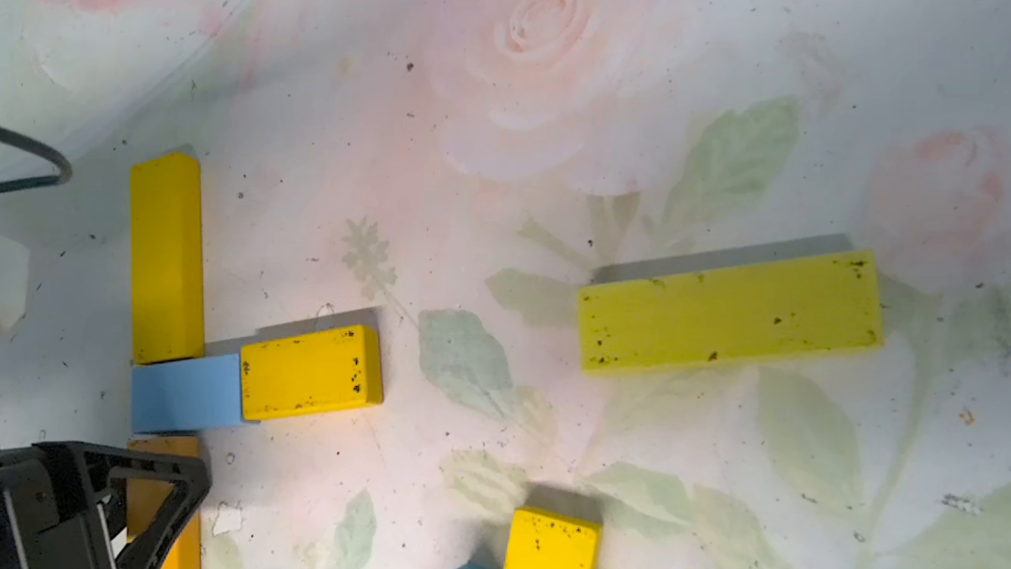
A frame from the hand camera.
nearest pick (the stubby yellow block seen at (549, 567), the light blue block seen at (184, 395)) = The stubby yellow block.
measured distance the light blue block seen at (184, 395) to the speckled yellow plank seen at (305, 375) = 6.2 centimeters.
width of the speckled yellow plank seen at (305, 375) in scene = 3.0 centimeters.
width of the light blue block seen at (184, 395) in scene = 3.0 centimeters.
